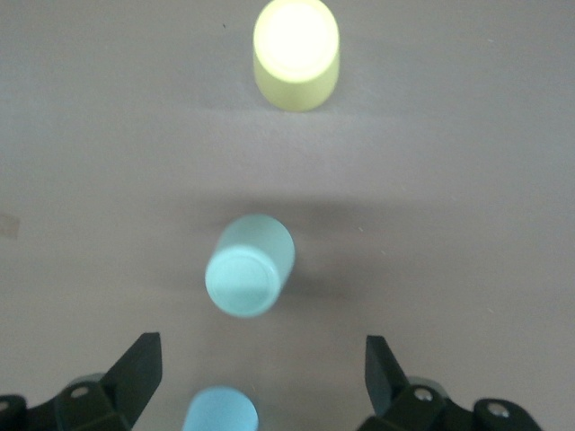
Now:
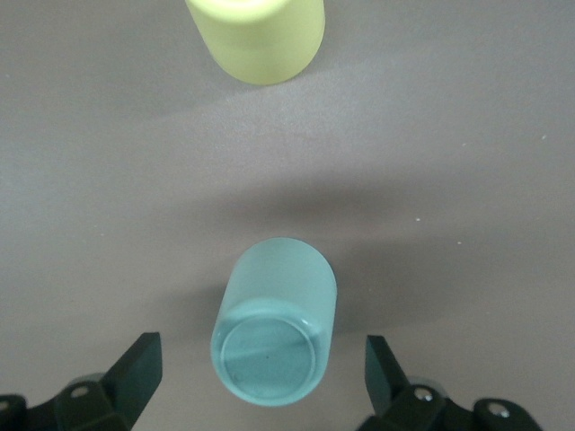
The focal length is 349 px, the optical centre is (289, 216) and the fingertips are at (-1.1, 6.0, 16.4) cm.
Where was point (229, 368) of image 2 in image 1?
[216, 284]
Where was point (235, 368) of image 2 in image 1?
[220, 285]
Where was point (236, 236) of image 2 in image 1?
[232, 211]
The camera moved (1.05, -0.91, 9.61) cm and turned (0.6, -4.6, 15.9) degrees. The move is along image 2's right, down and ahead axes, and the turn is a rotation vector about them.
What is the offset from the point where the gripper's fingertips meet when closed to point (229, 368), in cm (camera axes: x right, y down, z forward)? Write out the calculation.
Match in image 1: (216, 284)
Lens distortion: small
Without the rotation = (216, 284) rotated by (-0.6, 4.6, -15.9) degrees = (266, 300)
Disparity in y = 300 - 368 = -68 px
Pixels from centre = 300 - 216 = 84 px
Depth = (focal length * move down - pixels from centre * move ahead) / disparity = (349 * (-0.91) - 84 * 9.61) / (-68) = (-317.59 - 807.24) / (-68) = -1124.83 / (-68) = 16.5 cm
Right of the camera = (x - centre x) * depth / focal length = (229 - 289) * 16.5 / 349 = -2.8 cm
Down from the camera = (y - centre y) * depth / focal length = (368 - 216) * 16.5 / 349 = 7.2 cm
Offset = (right, down, depth) - fingertips = (-2.8, 7.2, 16.5) - (-1.1, 6.0, 16.4) = (-1.7, 1.2, 0.1) cm
If I closed now, would that point be between the fingertips? maybe
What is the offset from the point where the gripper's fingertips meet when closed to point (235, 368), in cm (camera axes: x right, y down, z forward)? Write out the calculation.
Match in image 1: (220, 285)
Lens distortion: small
Without the rotation = (220, 285) rotated by (-0.6, 4.6, -15.9) degrees = (270, 300)
Disparity in y = 300 - 368 = -68 px
Pixels from centre = 300 - 216 = 84 px
Depth = (focal length * move down - pixels from centre * move ahead) / disparity = (349 * (-0.91) - 84 * 9.61) / (-68) = (-317.59 - 807.24) / (-68) = -1124.83 / (-68) = 16.5 cm
Right of the camera = (x - centre x) * depth / focal length = (235 - 289) * 16.5 / 349 = -2.6 cm
Down from the camera = (y - centre y) * depth / focal length = (368 - 216) * 16.5 / 349 = 7.2 cm
Offset = (right, down, depth) - fingertips = (-2.6, 7.2, 16.5) - (-1.1, 6.0, 16.4) = (-1.5, 1.2, 0.1) cm
If I closed now, would that point be between the fingertips? maybe
